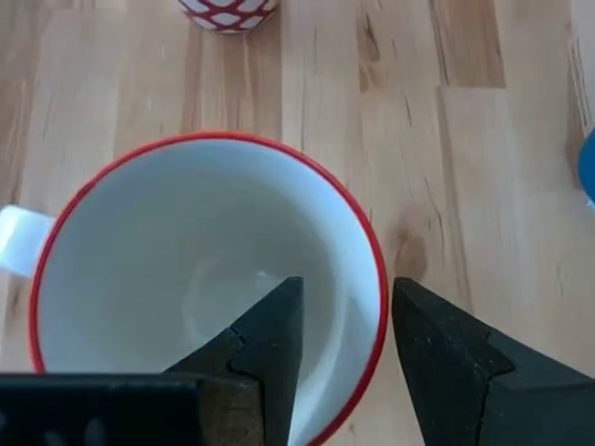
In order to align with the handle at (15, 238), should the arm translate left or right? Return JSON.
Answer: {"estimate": "left"}
